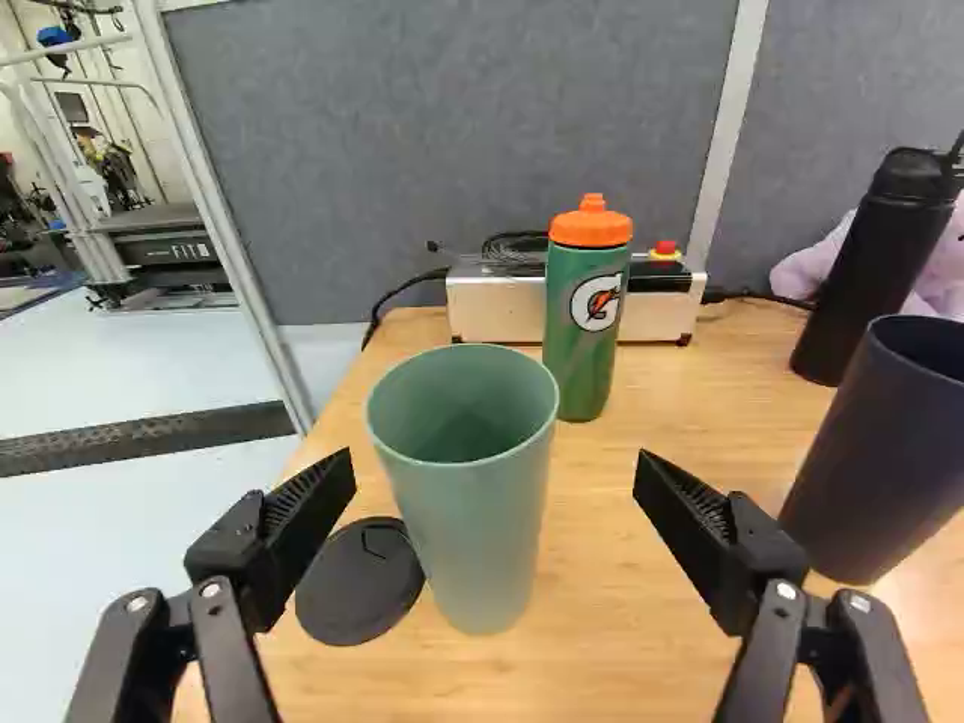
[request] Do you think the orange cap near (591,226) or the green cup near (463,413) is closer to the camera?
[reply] The green cup is the nearer one.
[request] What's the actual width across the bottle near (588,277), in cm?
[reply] 7 centimeters or so.
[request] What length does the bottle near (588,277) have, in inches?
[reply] I make the bottle near (588,277) about 9 inches.
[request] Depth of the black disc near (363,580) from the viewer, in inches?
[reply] It's 10 inches away.
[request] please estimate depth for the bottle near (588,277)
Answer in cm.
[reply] Its depth is about 30 centimeters.
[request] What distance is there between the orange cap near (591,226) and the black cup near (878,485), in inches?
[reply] My estimate is 10 inches.
